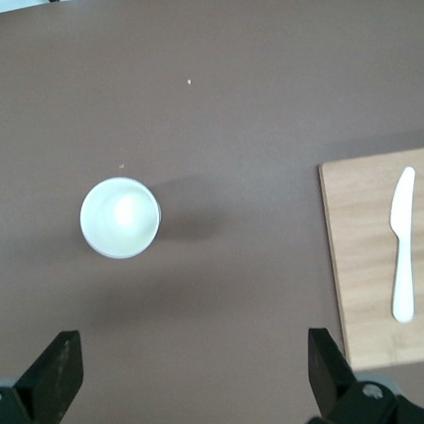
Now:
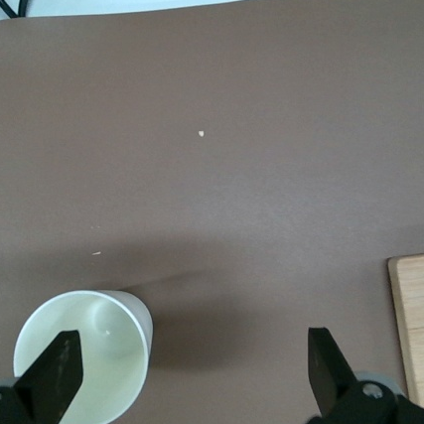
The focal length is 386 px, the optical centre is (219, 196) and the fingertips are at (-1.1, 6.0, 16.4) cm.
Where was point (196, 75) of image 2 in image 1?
[184, 40]
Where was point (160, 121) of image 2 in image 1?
[160, 74]
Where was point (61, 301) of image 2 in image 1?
[100, 193]
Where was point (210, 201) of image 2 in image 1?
[197, 128]
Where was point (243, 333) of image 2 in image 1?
[222, 215]
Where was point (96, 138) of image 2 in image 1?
[116, 87]
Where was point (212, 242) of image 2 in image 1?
[199, 156]
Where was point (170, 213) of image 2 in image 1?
[170, 138]
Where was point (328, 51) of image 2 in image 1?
[279, 17]
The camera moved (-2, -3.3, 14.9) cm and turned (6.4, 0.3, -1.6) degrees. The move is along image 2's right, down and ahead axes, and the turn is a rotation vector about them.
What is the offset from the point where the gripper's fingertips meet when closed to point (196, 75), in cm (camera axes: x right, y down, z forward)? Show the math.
Same point in image 1: (184, 40)
Lens distortion: small, but there's too little parallax to triangulate reliably
Depth by eye ≈ 32.3 cm
Right of the camera = (x - centre x) · depth / focal length = (196 - 219) · 32.3 / 386 = -1.9 cm
Down from the camera = (y - centre y) · depth / focal length = (75 - 196) · 32.3 / 386 = -10.1 cm
From the fingertips = (right, down, depth) - fingertips = (-1.9, -10.1, 32.3) - (-1.1, 6.0, 16.4) = (-0.8, -16.1, 15.9) cm
Between the fingers? no
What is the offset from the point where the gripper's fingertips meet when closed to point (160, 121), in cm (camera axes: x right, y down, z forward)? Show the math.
Same point in image 1: (160, 74)
Lens distortion: small
Corrected for the turn = (160, 74) rotated by (-6.4, -0.3, 1.6) degrees = (162, 118)
Shift in y = 118 - 121 = -3 px, too small to triangulate
Depth by eye ≈ 31.7 cm
Right of the camera = (x - centre x) · depth / focal length = (160 - 219) · 31.7 / 386 = -4.8 cm
Down from the camera = (y - centre y) · depth / focal length = (121 - 196) · 31.7 / 386 = -6.2 cm
From the fingertips = (right, down, depth) - fingertips = (-4.8, -6.2, 31.7) - (-1.1, 6.0, 16.4) = (-3.7, -12.2, 15.3) cm
Between the fingers? no
